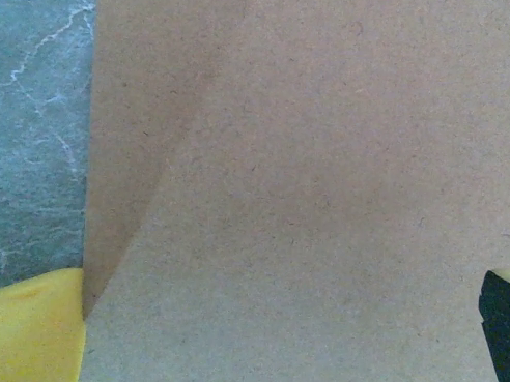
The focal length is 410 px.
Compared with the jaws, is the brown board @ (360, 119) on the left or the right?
right

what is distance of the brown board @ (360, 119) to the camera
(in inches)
4.3

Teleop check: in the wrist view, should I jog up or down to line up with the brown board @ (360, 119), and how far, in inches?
up by 1.2

